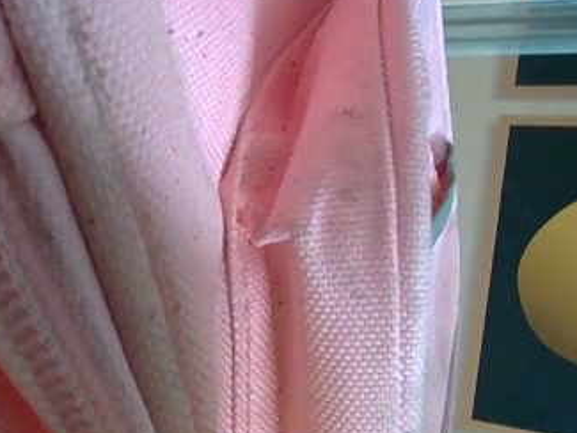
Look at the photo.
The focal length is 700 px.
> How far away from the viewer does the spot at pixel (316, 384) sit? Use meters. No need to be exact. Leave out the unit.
0.12
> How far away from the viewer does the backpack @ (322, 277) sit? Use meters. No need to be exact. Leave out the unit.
0.12
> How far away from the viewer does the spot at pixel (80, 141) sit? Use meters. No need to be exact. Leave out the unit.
0.06
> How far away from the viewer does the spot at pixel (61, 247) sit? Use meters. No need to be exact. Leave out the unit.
0.06
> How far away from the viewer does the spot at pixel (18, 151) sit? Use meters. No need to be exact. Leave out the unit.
0.06
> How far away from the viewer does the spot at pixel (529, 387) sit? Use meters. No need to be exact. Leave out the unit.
0.73
